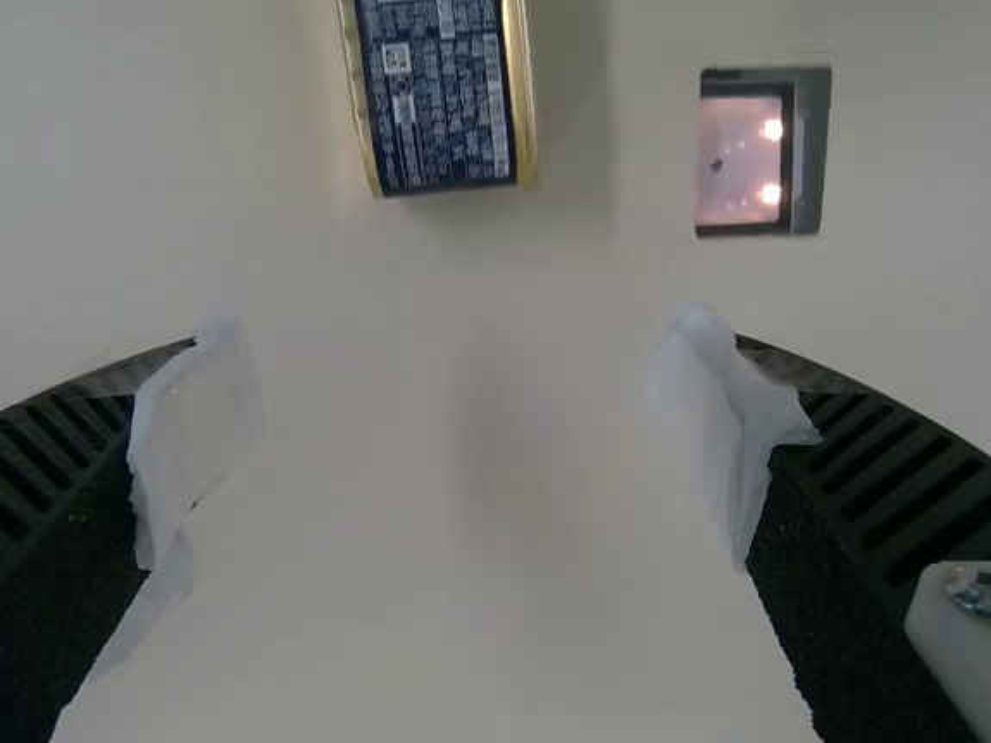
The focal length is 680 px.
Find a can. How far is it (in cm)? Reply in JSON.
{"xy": [438, 64], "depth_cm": 17.8}
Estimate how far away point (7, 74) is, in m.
0.212
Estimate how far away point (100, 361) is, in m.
0.237
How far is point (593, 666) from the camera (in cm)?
29.5
